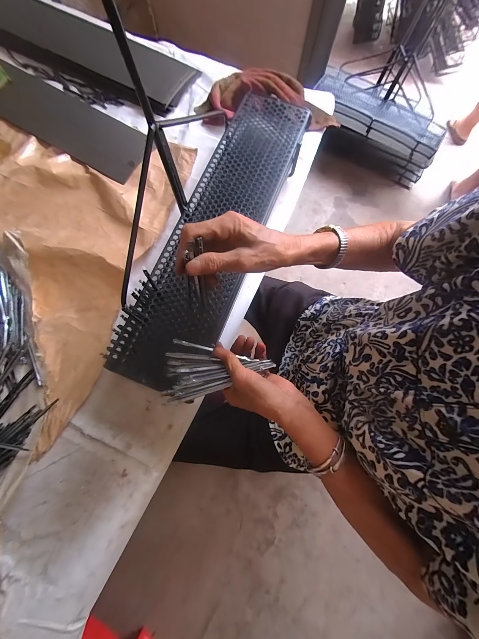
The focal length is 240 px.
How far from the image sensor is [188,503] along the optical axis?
2.916ft

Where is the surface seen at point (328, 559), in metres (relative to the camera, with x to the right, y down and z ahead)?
(0.328, 0.883, 0.890)

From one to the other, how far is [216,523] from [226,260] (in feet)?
3.447

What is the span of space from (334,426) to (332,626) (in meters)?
1.033

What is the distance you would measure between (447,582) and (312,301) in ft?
1.377

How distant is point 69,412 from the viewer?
0.433 meters

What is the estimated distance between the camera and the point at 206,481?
92.2cm

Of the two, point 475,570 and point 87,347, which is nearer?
point 475,570

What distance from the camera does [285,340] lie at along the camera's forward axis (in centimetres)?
55.1

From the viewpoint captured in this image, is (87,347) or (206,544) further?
(206,544)

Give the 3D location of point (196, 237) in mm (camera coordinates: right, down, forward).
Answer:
(-45, -86, 251)

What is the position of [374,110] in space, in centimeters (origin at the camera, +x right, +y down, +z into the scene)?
(65.4, -101.0, 116.7)

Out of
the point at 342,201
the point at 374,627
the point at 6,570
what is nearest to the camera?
the point at 6,570

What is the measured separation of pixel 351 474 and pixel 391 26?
115.05 inches

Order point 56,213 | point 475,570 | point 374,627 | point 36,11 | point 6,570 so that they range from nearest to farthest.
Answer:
point 475,570 → point 6,570 → point 56,213 → point 36,11 → point 374,627

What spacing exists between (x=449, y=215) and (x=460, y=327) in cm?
13.3

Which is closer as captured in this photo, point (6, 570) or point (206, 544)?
point (6, 570)

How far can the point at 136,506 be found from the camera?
40.0cm

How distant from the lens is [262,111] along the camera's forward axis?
50.9cm

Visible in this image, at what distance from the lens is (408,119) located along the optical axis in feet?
3.747

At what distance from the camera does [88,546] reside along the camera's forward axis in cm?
37.9

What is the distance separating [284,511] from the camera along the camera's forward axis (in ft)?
3.034

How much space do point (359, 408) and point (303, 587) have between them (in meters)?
1.038
